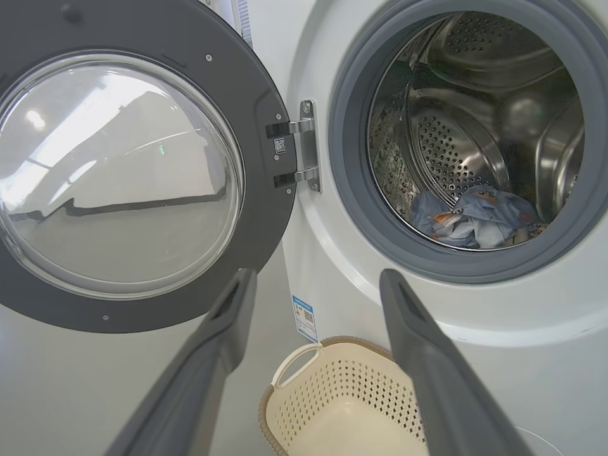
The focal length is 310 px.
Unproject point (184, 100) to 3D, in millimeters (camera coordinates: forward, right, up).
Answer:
(347, -133, 143)

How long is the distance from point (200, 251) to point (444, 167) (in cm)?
50.5

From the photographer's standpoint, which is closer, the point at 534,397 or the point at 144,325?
the point at 534,397

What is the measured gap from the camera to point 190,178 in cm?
37.5

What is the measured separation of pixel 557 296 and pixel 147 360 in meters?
0.76

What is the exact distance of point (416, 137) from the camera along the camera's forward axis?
63.9 cm

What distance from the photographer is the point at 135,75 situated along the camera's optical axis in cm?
32.5

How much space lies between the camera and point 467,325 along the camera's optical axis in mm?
389

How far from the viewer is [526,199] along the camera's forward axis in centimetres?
56.1

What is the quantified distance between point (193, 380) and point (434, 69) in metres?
0.64

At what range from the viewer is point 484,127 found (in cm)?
57.2

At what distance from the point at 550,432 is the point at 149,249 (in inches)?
20.31

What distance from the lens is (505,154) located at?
57.0 centimetres

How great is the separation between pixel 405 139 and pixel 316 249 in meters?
0.32

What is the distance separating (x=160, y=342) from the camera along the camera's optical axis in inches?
29.18

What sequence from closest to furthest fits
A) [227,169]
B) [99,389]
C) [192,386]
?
1. [192,386]
2. [227,169]
3. [99,389]

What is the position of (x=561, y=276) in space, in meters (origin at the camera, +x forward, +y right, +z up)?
(0.292, 0.252, -0.047)

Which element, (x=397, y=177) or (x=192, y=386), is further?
(x=397, y=177)

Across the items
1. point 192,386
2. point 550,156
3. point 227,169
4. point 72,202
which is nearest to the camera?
point 192,386

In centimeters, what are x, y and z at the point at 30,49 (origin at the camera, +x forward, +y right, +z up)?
(29.6, -27.1, 17.8)

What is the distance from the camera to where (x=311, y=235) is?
52.3 cm

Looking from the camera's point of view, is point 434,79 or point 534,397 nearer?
point 534,397

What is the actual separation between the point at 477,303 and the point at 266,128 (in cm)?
34.7
